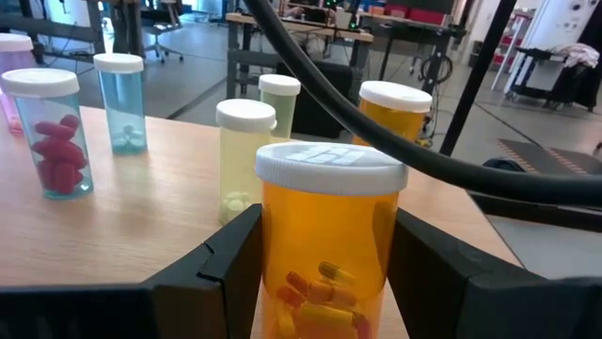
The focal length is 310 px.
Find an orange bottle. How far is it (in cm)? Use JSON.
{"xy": [328, 247], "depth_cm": 7.8}
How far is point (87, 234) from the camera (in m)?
0.144
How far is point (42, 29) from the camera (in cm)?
275.6
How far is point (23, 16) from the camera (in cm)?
276.6
